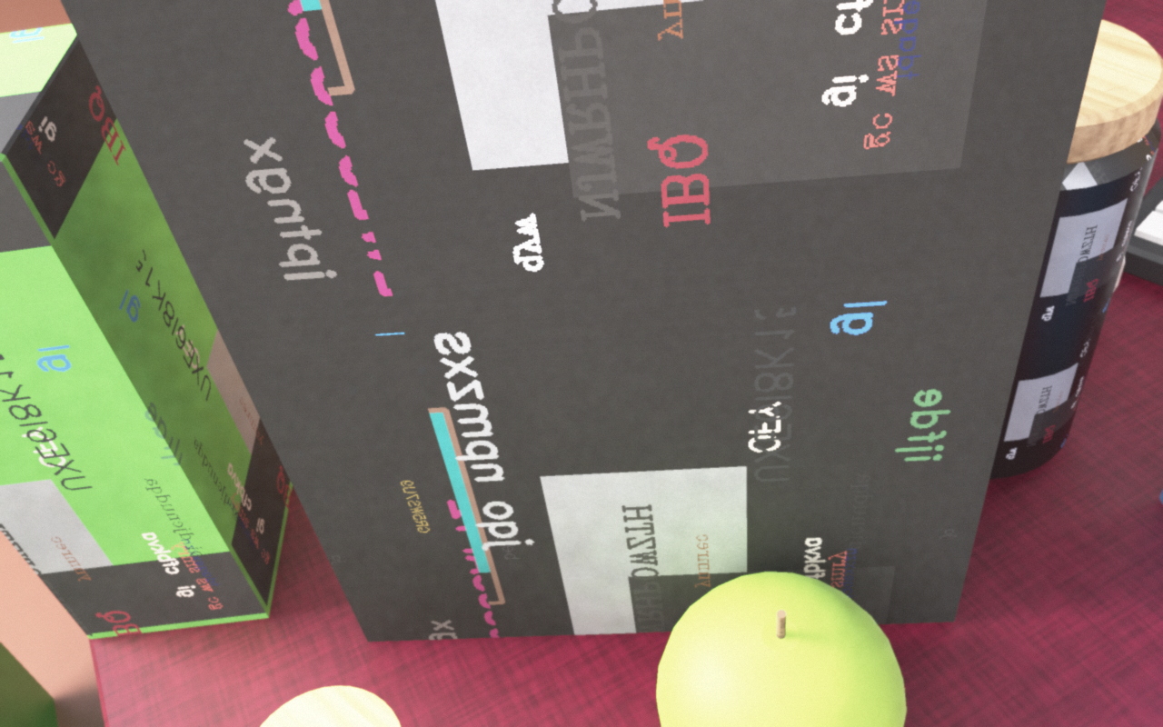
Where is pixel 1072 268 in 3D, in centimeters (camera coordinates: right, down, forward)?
(14.4, -2.8, 30.3)

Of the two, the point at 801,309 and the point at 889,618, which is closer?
the point at 801,309

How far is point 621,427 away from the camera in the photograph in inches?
10.84

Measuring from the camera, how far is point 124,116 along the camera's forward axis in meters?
0.214

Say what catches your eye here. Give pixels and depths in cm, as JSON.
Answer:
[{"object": "box", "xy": [116, 377], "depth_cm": 28.4}]

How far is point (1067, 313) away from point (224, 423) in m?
0.272

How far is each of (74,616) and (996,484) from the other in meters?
0.328

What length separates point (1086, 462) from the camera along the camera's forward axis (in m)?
0.376

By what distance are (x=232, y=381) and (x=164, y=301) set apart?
53mm

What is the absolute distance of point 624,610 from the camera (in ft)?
1.102

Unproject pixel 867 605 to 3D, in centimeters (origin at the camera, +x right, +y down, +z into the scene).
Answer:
(9.1, 7.7, 33.0)

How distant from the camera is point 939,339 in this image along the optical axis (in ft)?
0.821

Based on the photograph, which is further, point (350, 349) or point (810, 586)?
point (810, 586)

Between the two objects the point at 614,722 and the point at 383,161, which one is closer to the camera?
the point at 383,161

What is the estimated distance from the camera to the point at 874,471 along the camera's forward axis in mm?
285

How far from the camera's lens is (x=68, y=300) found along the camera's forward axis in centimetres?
26.5

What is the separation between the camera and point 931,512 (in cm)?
29.6

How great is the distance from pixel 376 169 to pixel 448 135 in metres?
0.018
